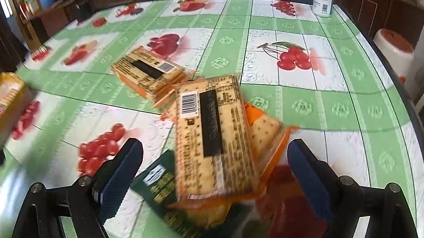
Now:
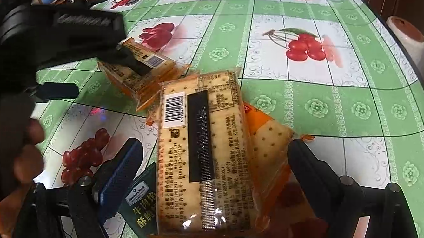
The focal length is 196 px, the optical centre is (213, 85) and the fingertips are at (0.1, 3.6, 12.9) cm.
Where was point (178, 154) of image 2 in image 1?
[194, 137]
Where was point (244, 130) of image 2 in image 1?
[244, 119]
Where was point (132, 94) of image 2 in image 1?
[147, 94]
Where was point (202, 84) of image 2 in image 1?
[211, 85]
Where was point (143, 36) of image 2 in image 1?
[151, 45]
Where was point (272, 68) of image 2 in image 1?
[265, 75]
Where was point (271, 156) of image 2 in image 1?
[265, 142]
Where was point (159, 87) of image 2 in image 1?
[171, 88]
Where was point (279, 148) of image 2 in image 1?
[271, 135]
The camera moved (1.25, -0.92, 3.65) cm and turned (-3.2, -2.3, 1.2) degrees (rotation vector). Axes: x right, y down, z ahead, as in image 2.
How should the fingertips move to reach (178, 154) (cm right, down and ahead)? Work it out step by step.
In image 1: (194, 137)
Lens distortion: too large to triangulate
Depth: about 10.7 cm
Right of the camera: about -2.0 cm
Down from the camera: about 4.0 cm
From the fingertips = (right, down, depth) - fingertips = (-2.0, 4.0, 10.7) - (0.1, 3.6, 12.9) = (-2.1, 0.4, -2.2) cm
Would closing now pinch that exact spot? maybe
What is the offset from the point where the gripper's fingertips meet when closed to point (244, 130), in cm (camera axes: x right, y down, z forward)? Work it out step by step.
In image 1: (244, 119)
Lens distortion: small
Corrected for the turn = (244, 119) rotated by (3.2, 2.3, -1.2) degrees = (252, 107)
Parallax in y = 107 - 130 = -23 px
Pixels from centre = 107 - 85 = 22 px
Depth = (focal length * move down - pixels from centre * move ahead) / parallax = (196 * (-0.92) - 22 * 3.65) / (-23) = (-180.32 - 80.3) / (-23) = -260.62 / (-23) = 11.3 cm
Right of the camera = (x - centre x) * depth / focal length = (244 - 213) * 11.3 / 196 = 1.8 cm
Down from the camera = (y - centre y) * depth / focal length = (130 - 85) * 11.3 / 196 = 2.6 cm
From the fingertips = (right, down, depth) - fingertips = (1.8, 2.6, 11.3) - (0.1, 3.6, 12.9) = (1.7, -1.0, -1.6) cm
Would closing now pinch that exact spot? maybe
